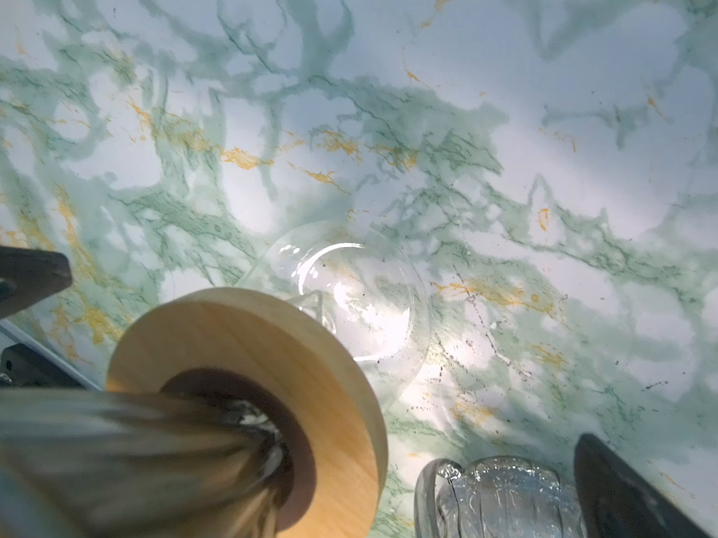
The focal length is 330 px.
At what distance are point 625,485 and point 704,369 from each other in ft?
0.553

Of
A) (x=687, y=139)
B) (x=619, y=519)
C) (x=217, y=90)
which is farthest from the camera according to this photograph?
(x=217, y=90)

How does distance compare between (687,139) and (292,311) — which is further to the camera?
(687,139)

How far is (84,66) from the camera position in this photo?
0.254 meters

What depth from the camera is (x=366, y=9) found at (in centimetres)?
18.1

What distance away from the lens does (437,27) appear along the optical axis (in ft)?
0.556

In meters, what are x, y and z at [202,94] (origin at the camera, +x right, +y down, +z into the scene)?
(-0.097, -0.105, 0.229)

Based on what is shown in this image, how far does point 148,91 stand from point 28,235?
0.168m

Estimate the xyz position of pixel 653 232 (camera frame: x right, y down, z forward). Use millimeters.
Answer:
(159, -18, 154)

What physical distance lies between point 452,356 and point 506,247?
0.077 meters

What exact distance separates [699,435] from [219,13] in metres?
0.377

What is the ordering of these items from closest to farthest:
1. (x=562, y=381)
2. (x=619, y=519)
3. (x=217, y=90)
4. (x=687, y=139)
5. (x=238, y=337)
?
(x=619, y=519)
(x=238, y=337)
(x=687, y=139)
(x=562, y=381)
(x=217, y=90)

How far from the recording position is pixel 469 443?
0.223m

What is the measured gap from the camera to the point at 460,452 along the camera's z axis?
0.227 metres

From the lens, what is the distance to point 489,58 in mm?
164

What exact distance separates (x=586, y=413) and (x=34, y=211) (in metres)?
0.432

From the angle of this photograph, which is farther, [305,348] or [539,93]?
[539,93]

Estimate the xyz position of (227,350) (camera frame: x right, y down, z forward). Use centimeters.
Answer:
(-3.8, 2.3, 10.6)

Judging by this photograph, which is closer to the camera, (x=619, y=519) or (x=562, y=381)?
(x=619, y=519)

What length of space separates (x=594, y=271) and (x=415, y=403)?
14.2cm

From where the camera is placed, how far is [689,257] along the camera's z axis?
150 mm

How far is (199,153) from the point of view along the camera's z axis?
240mm

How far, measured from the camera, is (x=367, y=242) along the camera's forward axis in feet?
0.700
